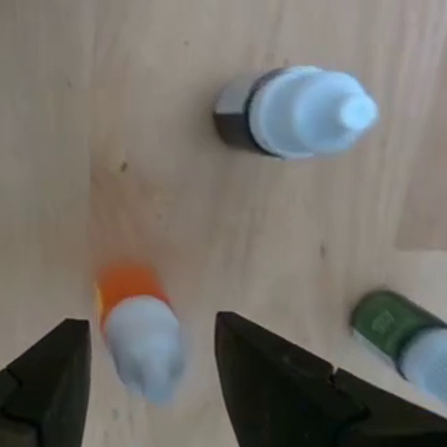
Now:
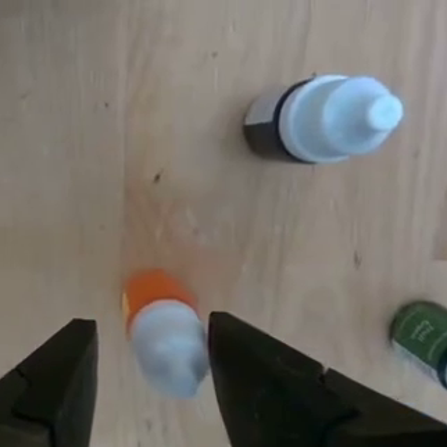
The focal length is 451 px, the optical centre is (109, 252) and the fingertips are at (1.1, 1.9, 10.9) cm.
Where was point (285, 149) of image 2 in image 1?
[255, 141]
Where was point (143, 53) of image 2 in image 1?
[110, 30]
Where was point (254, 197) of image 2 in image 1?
[223, 187]
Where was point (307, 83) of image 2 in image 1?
[279, 75]
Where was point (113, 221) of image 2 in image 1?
[79, 212]
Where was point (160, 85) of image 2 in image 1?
[128, 66]
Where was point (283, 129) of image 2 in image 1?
[254, 122]
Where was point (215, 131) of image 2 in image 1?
[184, 117]
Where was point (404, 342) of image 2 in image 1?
[365, 331]
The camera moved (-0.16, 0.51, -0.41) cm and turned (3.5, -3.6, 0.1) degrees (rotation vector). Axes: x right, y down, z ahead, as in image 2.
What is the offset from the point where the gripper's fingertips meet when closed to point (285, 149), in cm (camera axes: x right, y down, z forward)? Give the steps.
In image 1: (255, 141)
Lens distortion: small
Without the rotation = (255, 141) rotated by (-3.5, 3.6, -0.1) degrees = (285, 167)
Parallax in y = 167 - 149 = 18 px
Pixels from centre = 167 - 252 = -85 px
Depth = (focal length * move down - pixels from centre * move ahead) / parallax = (451 * 0.51 - (-85) * (-0.41)) / 18 = (230.01 - 34.85) / 18 = 195.16 / 18 = 10.8 cm
Right of the camera = (x - centre x) * depth / focal length = (285 - 109) * 10.8 / 451 = 4.2 cm
Down from the camera = (y - centre y) * depth / focal length = (149 - 252) * 10.8 / 451 = -2.5 cm
From the fingertips = (right, down, depth) - fingertips = (4.2, -2.5, 10.8) - (1.1, 1.9, 10.9) = (3.1, -4.4, -0.1) cm
Would closing now pinch that exact spot? no
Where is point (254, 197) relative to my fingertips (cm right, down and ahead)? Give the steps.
In image 1: (223, 187)
Lens distortion: small
Without the rotation = (223, 187) rotated by (-3.5, 3.6, -0.1) degrees = (253, 214)
Parallax in y = 214 - 197 = 17 px
Pixels from centre = 214 - 252 = -38 px
Depth = (focal length * move down - pixels from centre * move ahead) / parallax = (451 * 0.51 - (-38) * (-0.41)) / 17 = (230.01 - 15.58) / 17 = 214.43 / 17 = 12.6 cm
Right of the camera = (x - centre x) * depth / focal length = (254 - 109) * 12.6 / 451 = 4.1 cm
Down from the camera = (y - centre y) * depth / focal length = (197 - 252) * 12.6 / 451 = -1.5 cm
From the fingertips = (right, down, depth) - fingertips = (4.1, -1.5, 12.6) - (1.1, 1.9, 10.9) = (3.0, -3.4, 1.7) cm
Would closing now pinch that exact spot? no
